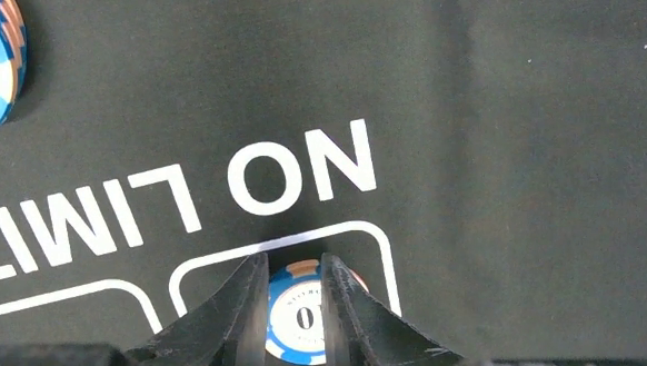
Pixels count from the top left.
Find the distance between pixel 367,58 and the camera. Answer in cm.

Roughly 13.2 centimeters.

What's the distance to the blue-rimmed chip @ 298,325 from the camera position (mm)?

Looks like 148 millimeters.

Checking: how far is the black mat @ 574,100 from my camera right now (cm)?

I'd estimate 14.5 centimeters.

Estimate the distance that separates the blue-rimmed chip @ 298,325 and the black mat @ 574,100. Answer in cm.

It's about 10.6 centimeters.

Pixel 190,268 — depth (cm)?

Looks like 14.8 centimeters.

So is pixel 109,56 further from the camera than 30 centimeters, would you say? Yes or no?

no

